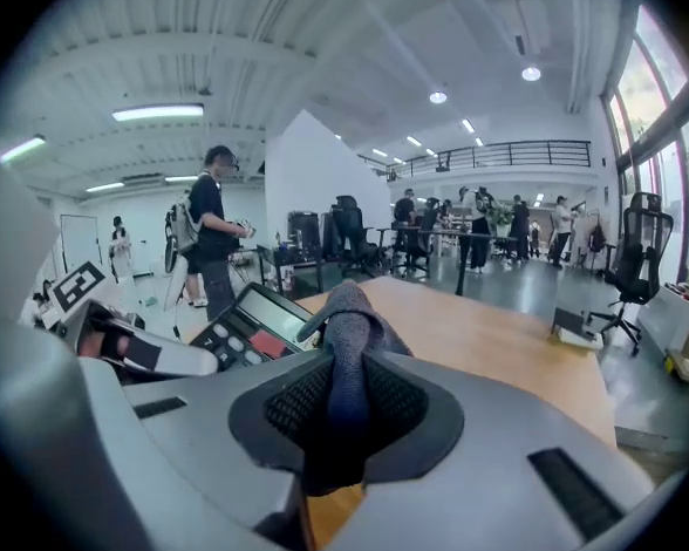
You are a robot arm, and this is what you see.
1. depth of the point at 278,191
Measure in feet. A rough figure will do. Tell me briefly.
About 9 ft.
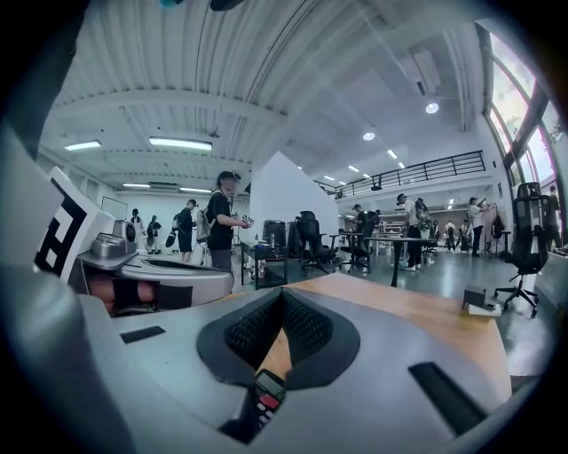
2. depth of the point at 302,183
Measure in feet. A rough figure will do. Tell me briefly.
About 15 ft.
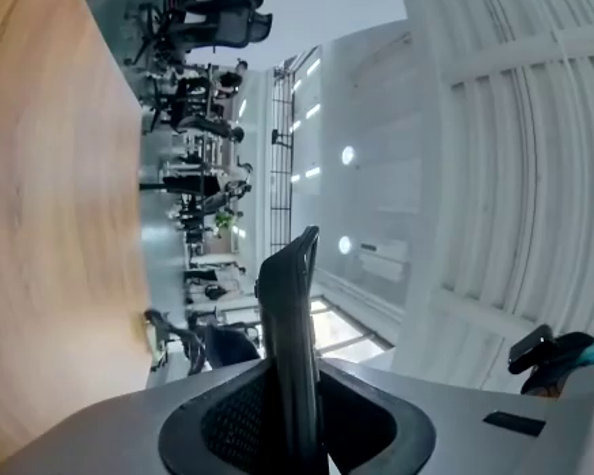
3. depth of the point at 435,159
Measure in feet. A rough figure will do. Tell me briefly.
About 5 ft.
